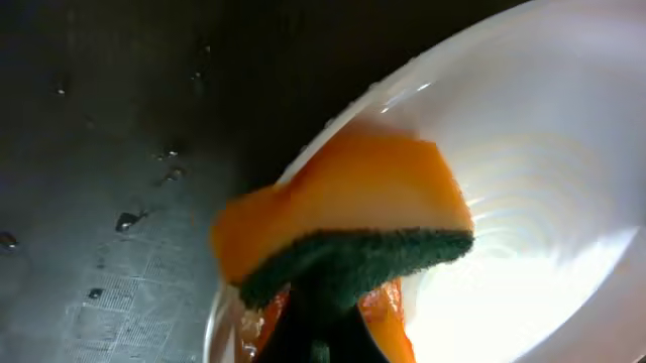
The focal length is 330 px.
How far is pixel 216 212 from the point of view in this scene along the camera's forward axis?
0.089 meters

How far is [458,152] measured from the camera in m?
0.095

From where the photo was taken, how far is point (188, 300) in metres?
0.100

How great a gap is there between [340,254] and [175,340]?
72mm

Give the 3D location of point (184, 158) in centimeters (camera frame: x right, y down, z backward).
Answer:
(-3.4, -0.6, -8.0)

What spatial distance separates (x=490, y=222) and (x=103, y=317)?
125 mm

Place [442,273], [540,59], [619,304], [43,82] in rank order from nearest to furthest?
[43,82] → [540,59] → [442,273] → [619,304]

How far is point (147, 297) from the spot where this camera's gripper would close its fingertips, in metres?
0.051

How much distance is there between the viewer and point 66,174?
0.075m

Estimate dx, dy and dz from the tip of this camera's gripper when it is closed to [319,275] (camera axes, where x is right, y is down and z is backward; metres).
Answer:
(0.000, -0.013, 0.023)

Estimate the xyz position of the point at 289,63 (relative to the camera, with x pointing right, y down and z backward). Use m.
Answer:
(-0.008, -0.028, -0.076)

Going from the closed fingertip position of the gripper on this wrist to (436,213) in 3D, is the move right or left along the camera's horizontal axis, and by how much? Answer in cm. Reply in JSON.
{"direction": "right", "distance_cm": 2.7}

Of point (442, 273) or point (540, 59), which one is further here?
point (442, 273)

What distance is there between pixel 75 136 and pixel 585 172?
5.97 inches

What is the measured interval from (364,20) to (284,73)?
22 millimetres

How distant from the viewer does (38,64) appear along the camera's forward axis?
0.065 m

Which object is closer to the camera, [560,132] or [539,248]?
[560,132]

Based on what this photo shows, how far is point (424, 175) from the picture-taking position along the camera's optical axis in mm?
80

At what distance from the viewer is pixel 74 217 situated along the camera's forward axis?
80 millimetres

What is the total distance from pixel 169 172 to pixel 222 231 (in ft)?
0.065

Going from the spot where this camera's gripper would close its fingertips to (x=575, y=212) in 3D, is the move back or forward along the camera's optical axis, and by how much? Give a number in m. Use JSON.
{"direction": "forward", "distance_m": 0.025}

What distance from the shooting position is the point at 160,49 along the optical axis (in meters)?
0.069

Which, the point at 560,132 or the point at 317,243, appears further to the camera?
the point at 560,132

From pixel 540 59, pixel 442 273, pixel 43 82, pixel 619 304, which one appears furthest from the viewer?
pixel 619 304

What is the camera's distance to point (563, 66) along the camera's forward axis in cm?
9.1

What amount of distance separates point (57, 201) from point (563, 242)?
16.6 cm

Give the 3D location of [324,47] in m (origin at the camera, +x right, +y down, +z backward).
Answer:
(0.000, -0.031, -0.076)
